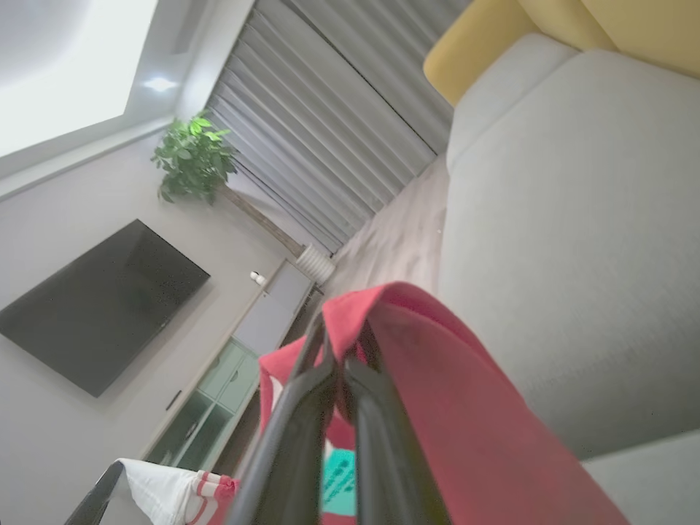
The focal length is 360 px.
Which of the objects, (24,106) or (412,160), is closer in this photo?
(24,106)

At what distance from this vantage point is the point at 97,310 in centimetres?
221.7

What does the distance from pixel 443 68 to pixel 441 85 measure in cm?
10.7

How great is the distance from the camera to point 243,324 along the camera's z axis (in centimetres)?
255.5

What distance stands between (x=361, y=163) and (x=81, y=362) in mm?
2926

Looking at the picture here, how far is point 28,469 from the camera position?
1620 millimetres

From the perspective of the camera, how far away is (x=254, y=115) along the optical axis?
3.764 m

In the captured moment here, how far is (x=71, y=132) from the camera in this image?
2732 mm

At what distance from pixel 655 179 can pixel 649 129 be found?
0.139 m

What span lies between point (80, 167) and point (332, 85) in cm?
226.5

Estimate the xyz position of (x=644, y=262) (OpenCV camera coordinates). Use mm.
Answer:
(326, 1, 402)

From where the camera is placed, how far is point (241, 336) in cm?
248.0

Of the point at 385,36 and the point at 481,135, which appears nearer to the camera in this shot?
the point at 481,135

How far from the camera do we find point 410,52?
3.177 metres

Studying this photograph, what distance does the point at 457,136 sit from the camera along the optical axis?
1.679 meters

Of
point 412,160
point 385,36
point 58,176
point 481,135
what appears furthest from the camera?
point 412,160

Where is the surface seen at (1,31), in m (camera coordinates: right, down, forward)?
(-1.922, -1.284, 1.900)

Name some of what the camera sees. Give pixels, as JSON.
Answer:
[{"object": "red hem", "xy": [453, 415]}]
